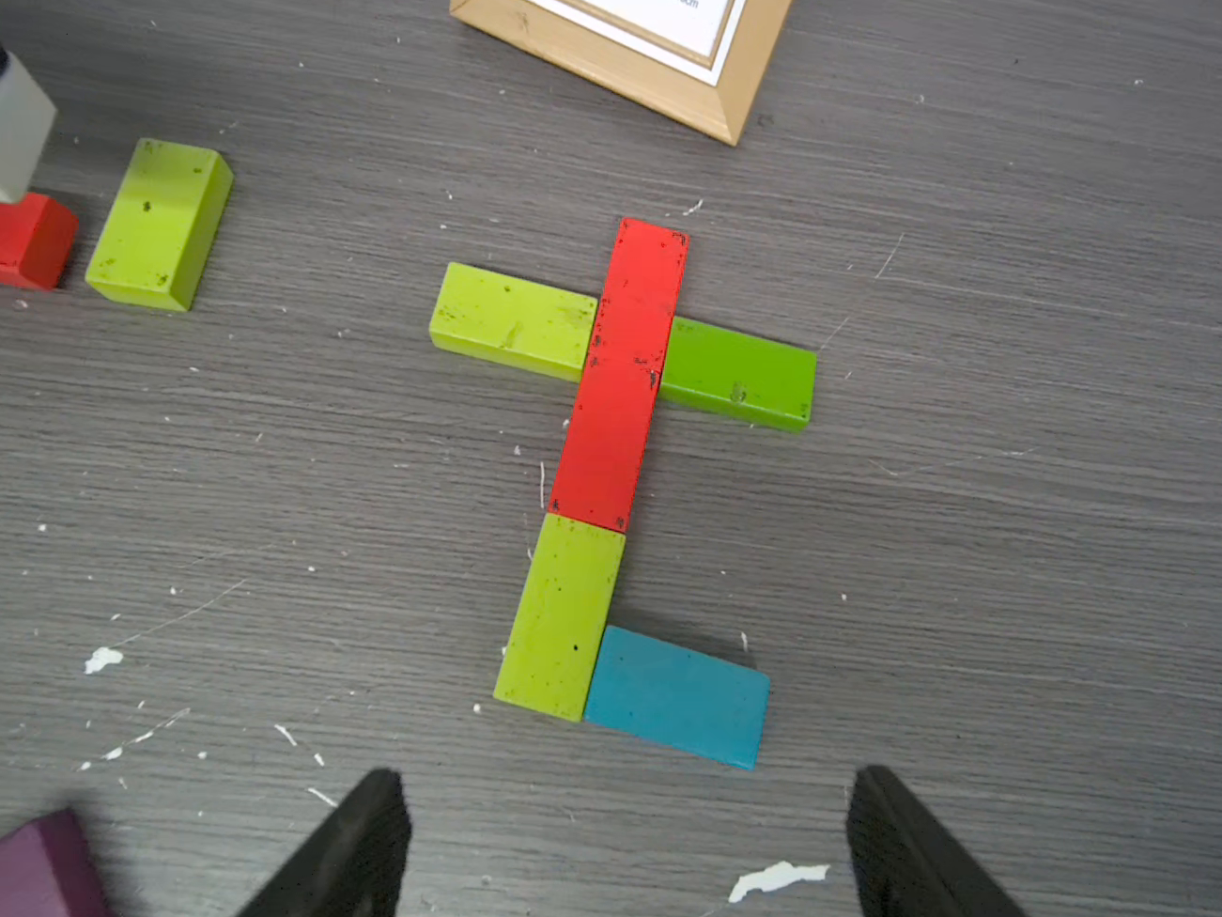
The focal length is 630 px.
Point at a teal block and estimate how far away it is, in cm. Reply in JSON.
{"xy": [688, 701], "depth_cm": 20.6}
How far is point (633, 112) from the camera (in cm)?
28.9
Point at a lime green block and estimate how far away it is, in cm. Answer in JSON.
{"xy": [156, 242], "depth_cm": 23.4}
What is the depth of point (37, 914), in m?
0.17
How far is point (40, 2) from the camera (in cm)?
28.1
